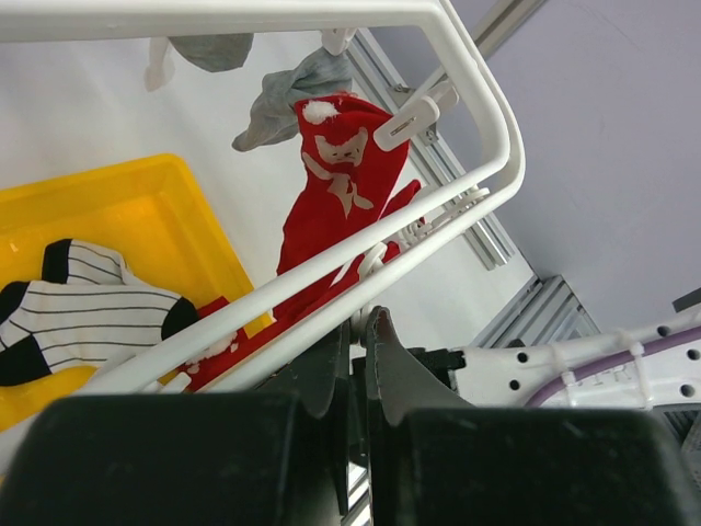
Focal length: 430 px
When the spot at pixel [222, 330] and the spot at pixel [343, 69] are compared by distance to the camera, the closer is the spot at pixel [222, 330].
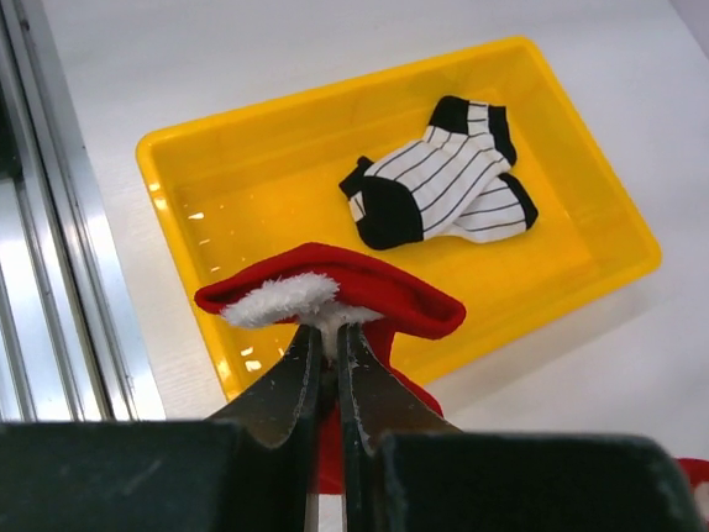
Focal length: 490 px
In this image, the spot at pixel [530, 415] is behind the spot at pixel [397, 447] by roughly 14.9 in.
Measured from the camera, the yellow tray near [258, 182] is 16.5 in away.
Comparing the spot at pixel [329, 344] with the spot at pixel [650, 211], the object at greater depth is the spot at pixel [650, 211].
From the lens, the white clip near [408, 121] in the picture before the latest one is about 8.8 in away.
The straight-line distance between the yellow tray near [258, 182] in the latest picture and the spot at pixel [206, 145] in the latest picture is 2.4 in.
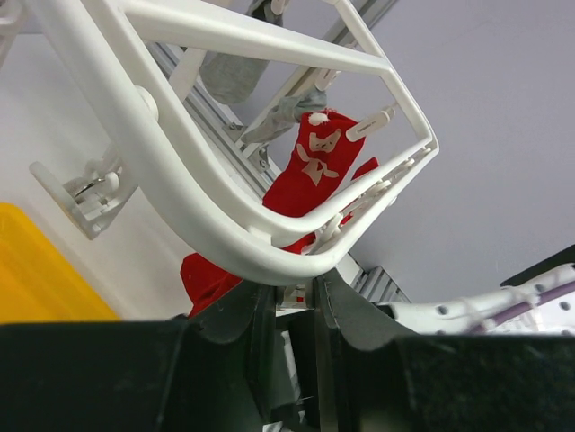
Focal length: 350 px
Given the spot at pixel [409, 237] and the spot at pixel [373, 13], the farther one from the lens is the spot at pixel [409, 237].
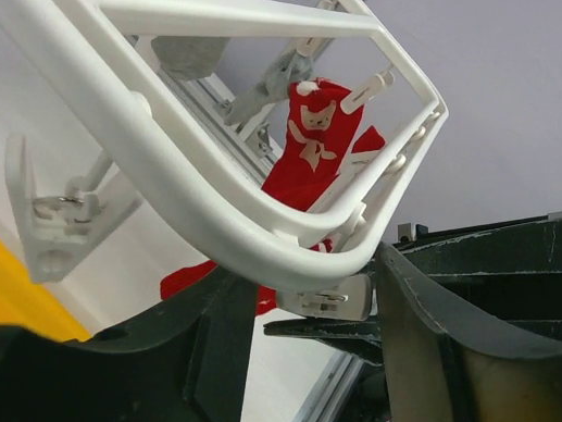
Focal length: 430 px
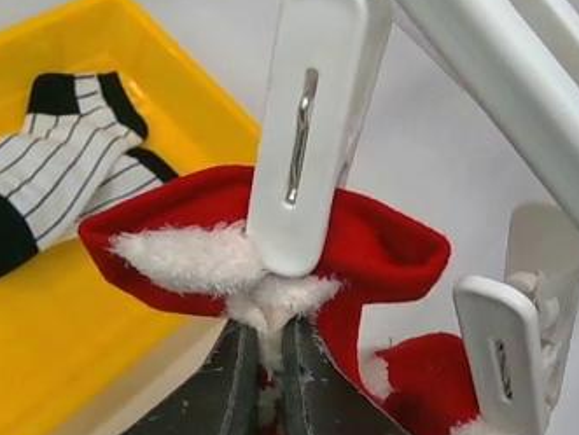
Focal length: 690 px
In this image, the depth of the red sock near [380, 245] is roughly 5.4 in.
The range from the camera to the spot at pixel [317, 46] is 4.5 in.
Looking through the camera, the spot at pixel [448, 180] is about 25.8 in away.
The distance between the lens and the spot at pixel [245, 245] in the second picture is 15.8 in.
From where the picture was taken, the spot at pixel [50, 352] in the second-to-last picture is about 1.7 in away.
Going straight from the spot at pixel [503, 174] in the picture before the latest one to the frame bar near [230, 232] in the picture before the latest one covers 27.7 in.
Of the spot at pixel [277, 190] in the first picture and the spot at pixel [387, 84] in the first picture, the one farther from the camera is the spot at pixel [387, 84] in the first picture.
